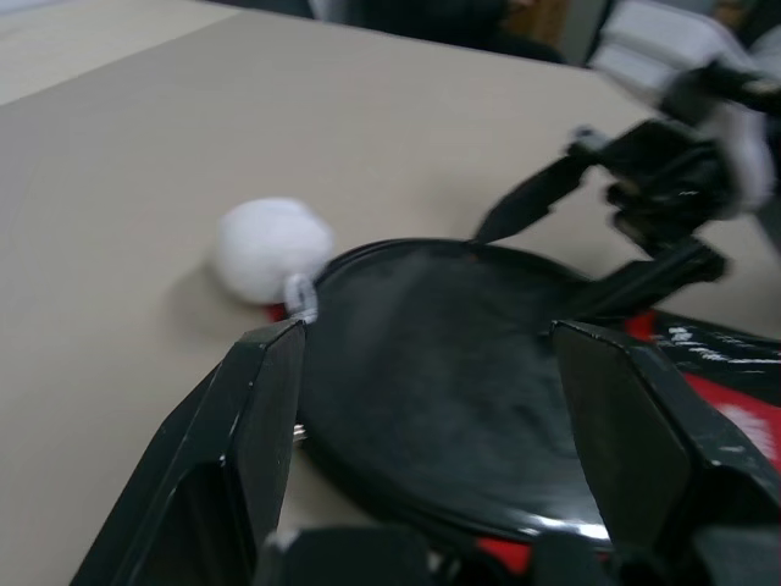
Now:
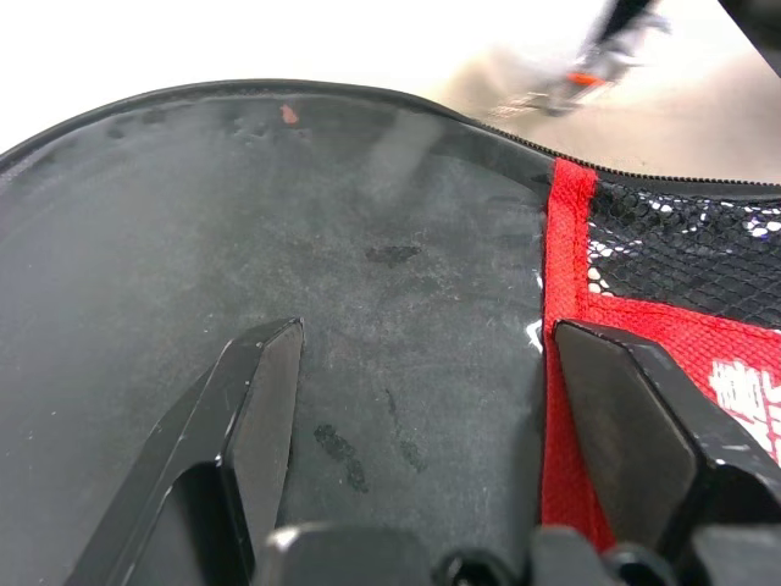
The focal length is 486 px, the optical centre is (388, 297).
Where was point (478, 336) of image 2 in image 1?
hidden
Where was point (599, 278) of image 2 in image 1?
hidden
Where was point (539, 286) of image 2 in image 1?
hidden
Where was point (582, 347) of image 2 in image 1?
on the gripper
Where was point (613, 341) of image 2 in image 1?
on the gripper
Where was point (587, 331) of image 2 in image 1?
on the gripper
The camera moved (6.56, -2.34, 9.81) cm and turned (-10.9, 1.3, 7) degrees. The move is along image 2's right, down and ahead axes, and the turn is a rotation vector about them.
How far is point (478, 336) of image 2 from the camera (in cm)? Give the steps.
In image 1: hidden, so can't triangulate
Depth ~ 11.3 cm
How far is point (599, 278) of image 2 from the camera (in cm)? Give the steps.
In image 1: hidden, so can't triangulate
Depth ~ 11.8 cm
